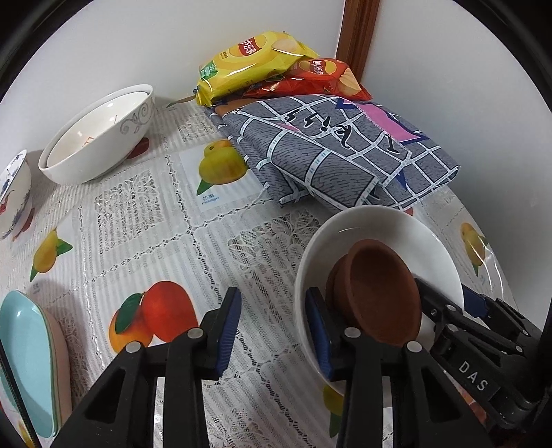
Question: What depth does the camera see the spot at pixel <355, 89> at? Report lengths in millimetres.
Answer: 251 millimetres.

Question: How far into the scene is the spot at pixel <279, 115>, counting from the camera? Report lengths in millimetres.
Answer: 205 millimetres.

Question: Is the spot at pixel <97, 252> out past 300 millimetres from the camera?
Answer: No.

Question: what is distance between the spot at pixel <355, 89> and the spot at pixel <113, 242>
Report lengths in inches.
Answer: 15 inches.

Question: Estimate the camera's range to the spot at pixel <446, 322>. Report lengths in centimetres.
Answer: 9 centimetres.

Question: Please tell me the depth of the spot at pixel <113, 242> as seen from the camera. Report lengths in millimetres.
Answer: 162 millimetres.

